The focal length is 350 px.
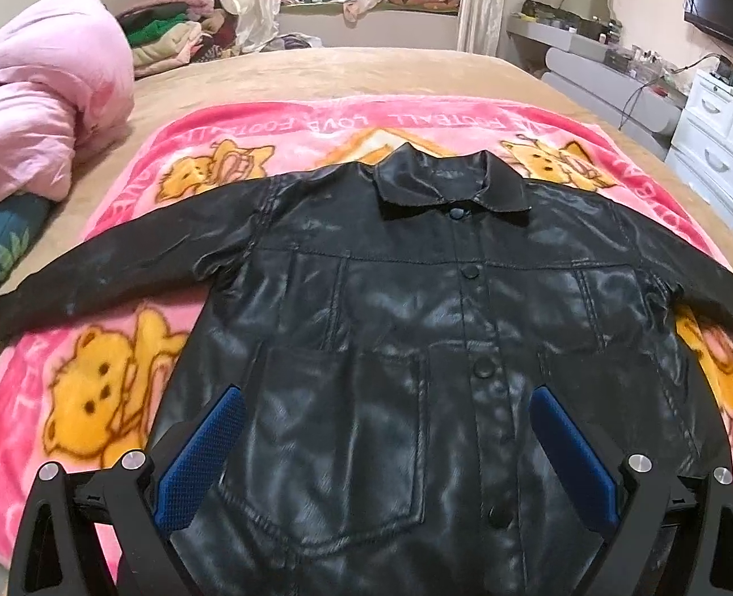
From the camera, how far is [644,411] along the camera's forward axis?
0.20 meters

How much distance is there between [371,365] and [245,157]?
0.43 meters

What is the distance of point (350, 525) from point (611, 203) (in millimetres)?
472

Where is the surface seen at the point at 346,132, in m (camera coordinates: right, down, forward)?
(-0.039, -0.296, 0.578)

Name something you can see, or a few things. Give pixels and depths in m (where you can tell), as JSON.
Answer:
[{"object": "pink quilt", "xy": [23, 118]}, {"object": "black leather jacket", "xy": [420, 340], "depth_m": 0.272}, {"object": "pink cartoon blanket", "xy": [102, 385], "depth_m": 0.238}]

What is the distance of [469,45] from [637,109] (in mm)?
1537

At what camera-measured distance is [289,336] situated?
274 mm

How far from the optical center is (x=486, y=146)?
53.6cm

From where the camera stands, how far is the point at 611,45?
1.39 m

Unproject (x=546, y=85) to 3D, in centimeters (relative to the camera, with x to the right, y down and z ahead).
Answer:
(68.1, -81.8, 102.9)

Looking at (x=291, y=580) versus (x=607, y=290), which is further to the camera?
(x=607, y=290)

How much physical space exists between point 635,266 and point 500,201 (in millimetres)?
181

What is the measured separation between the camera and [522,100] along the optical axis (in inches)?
31.90

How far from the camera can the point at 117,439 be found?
208mm

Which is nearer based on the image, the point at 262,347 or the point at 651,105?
the point at 262,347

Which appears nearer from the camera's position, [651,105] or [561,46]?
[651,105]

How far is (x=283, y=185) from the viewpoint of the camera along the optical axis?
1.271 feet

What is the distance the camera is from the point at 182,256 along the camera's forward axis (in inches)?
12.65
